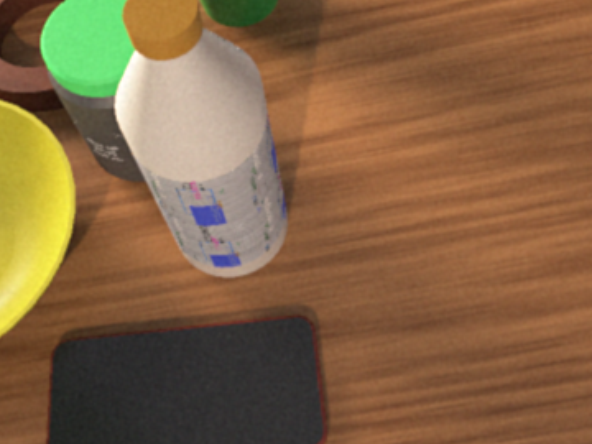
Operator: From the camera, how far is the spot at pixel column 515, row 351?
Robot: Approximately 17.7 in
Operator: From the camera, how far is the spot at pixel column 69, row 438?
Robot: Approximately 17.2 in
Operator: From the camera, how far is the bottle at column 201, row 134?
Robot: Approximately 13.5 in
